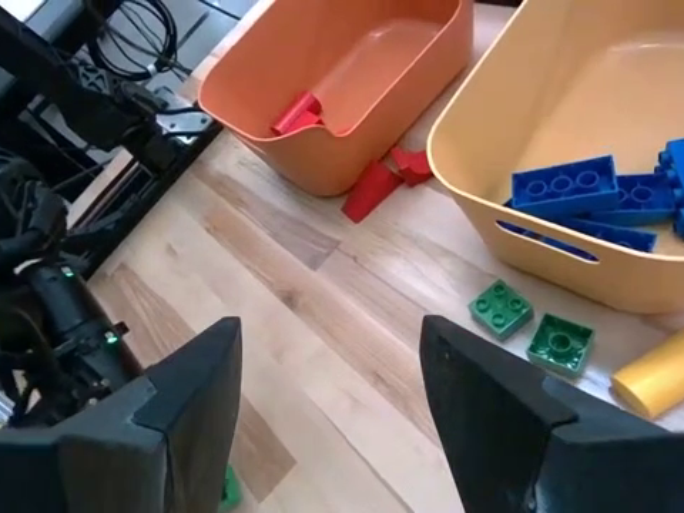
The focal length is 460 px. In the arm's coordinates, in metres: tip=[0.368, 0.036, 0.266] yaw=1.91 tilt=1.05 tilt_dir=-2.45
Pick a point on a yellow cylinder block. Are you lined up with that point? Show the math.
Yellow cylinder block: pixel (673, 369)
Where the gripper would land if it went straight down: (514, 486)
Offset right in the picture ~ 0.104 m
Offset up in the picture ~ 0.051 m
Picture right, in the arm's axes = (cos(yaw), sin(yaw)) = (cos(1.91), sin(1.91)) = (-0.333, 0.943)
Picture up, in the arm's axes = (-sin(yaw), cos(yaw)) = (-0.943, -0.333)
Move = offset right * picture right + offset up * picture up = 0.104 * (-0.333, 0.943) + 0.051 * (-0.943, -0.333) = (-0.083, 0.081) m
Target = tip + move = (0.368, 0.036) + (-0.083, 0.081) = (0.285, 0.117) m
Distance to move = sqrt((-0.083)**2 + 0.081**2) = 0.116 m
Lined up (within 0.02 m)? 0.116 >= 0.02, so no
